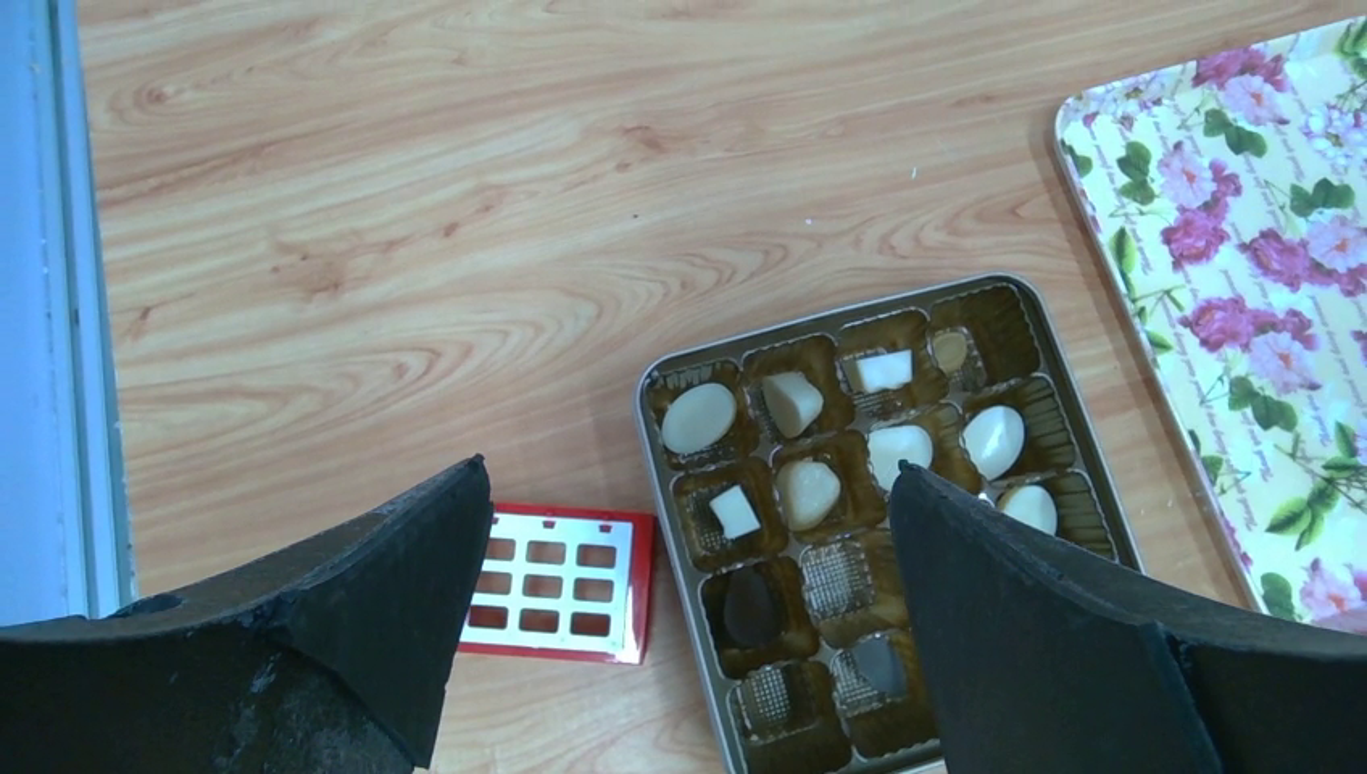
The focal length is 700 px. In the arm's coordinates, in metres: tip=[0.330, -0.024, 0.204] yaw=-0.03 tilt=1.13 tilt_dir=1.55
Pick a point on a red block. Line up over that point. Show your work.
Red block: pixel (550, 581)
Going straight down, the gripper lands at: (694, 518)
Gap right in the picture ≈ -0.061 m
Gap up in the picture ≈ -0.027 m
Picture right, in the arm's axes = (cos(yaw), sin(yaw)) = (cos(-0.03), sin(-0.03)) = (1.000, -0.030)
Picture up, in the arm's axes = (-sin(yaw), cos(yaw)) = (0.030, 1.000)
Move = gap right × picture right + gap up × picture up = -0.061 × (1.000, -0.030) + (-0.027) × (0.030, 1.000) = (-0.062, -0.025) m
Goal = tip + move = (0.330, -0.024) + (-0.062, -0.025) = (0.268, -0.049) m
Length of the move = √((-0.062)² + (-0.025)²) = 0.067 m
Lined up before the move (within 0.02 m)? 0.067 ≥ 0.02, so no
